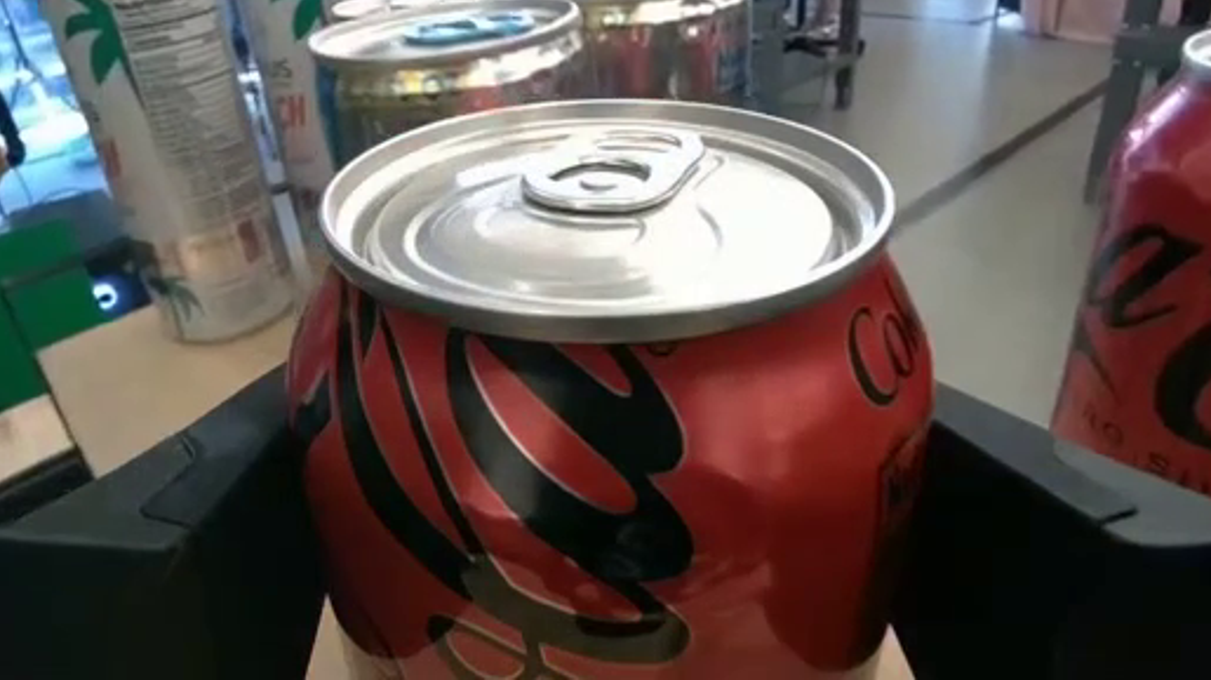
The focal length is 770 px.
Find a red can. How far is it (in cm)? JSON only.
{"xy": [612, 365], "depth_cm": 6.2}
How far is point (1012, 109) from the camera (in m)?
3.106
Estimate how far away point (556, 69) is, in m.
0.138
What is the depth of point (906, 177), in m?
2.675
